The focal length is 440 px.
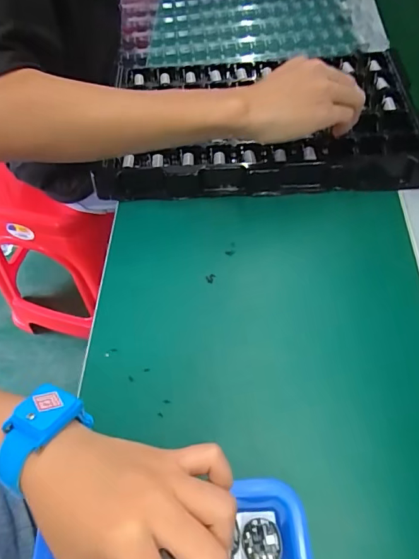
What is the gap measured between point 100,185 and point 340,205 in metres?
0.250

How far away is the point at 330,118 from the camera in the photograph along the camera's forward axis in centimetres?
41.7

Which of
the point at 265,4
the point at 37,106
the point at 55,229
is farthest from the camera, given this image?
the point at 55,229

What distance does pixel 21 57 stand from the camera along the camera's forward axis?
1.168ft

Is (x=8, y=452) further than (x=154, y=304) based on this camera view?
No

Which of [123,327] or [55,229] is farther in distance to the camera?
[55,229]

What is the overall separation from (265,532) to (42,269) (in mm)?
1042

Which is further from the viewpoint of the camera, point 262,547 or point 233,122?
point 233,122

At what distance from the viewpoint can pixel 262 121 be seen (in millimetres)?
390

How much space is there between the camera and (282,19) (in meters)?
0.625

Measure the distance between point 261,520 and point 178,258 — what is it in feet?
0.754

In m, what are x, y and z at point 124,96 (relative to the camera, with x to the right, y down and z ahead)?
(-0.072, -0.156, 0.364)

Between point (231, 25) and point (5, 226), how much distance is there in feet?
1.748

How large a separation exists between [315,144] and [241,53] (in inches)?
7.86

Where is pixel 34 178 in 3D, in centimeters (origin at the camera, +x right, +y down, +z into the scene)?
(-28.1, -16.2, 68.5)

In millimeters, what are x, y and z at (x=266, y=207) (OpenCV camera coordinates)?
(60, -76, 461)

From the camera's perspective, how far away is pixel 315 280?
0.427 m

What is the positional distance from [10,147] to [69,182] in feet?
0.991

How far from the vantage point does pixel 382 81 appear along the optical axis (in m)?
0.520

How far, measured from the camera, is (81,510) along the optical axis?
224 millimetres

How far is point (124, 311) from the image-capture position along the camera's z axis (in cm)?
39.7

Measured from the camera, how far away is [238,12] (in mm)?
640

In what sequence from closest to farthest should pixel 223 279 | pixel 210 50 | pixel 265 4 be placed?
pixel 223 279, pixel 210 50, pixel 265 4
